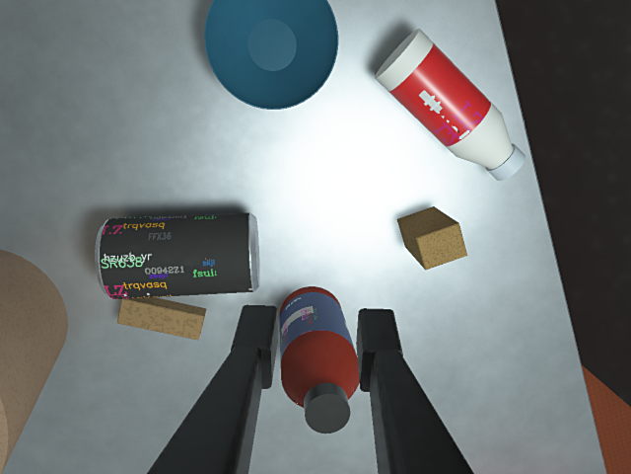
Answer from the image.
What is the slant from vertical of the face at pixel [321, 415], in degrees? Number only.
90
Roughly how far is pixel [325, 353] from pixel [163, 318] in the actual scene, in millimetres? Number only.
167
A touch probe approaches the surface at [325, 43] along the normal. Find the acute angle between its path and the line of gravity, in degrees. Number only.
51
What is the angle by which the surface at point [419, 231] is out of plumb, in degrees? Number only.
1
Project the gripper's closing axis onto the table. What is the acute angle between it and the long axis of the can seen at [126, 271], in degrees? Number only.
3
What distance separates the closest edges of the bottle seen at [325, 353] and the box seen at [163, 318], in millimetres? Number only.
68
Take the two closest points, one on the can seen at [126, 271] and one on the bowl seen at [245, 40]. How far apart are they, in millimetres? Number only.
84
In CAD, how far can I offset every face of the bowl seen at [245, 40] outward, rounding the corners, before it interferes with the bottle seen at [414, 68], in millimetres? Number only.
36
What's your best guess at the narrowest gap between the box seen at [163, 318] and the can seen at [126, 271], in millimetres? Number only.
12
